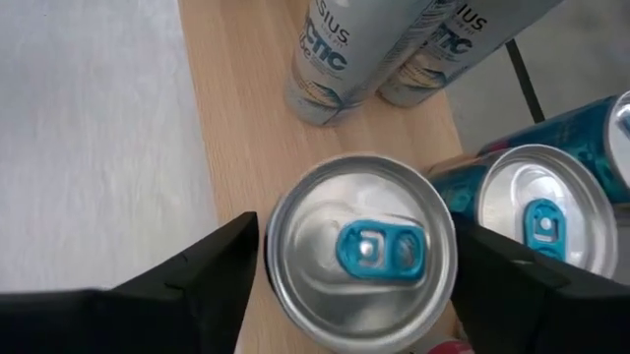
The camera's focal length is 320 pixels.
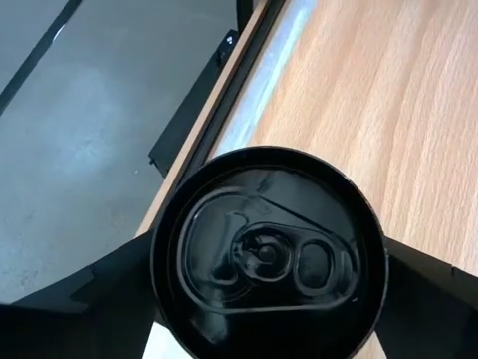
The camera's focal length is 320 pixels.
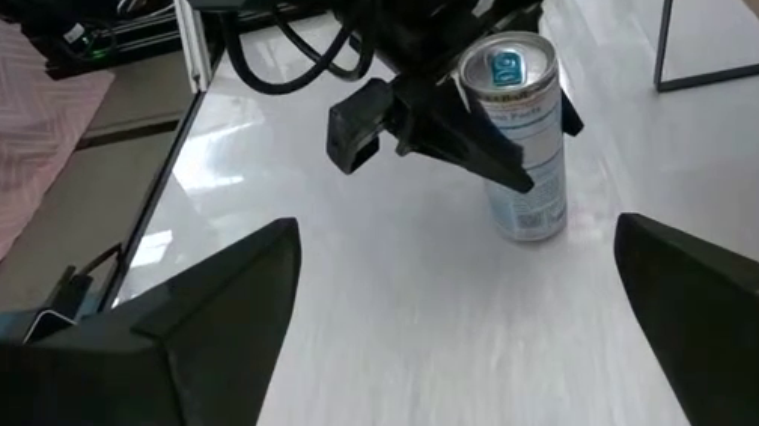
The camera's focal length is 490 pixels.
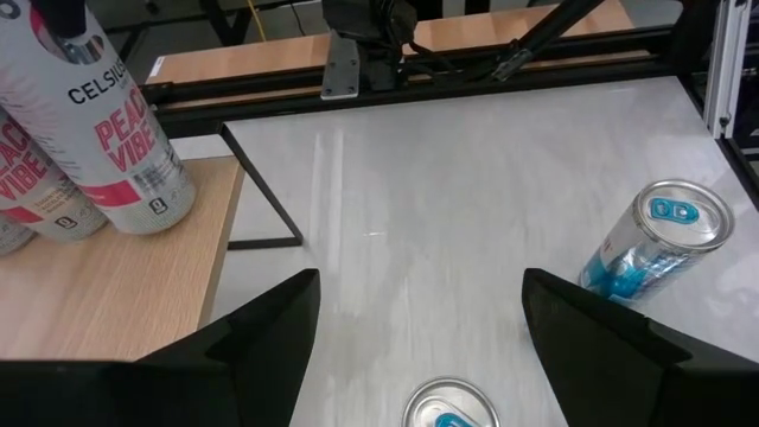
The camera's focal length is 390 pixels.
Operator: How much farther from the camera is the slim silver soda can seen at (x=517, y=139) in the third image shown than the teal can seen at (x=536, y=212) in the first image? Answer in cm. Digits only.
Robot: 15.9
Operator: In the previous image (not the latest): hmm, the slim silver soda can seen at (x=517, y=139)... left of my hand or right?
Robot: right
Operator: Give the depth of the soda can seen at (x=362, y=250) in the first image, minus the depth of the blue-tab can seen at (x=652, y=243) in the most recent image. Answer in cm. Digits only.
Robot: -15.3
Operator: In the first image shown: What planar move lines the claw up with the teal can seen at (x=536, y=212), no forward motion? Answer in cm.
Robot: right by 6.3 / up by 0.8
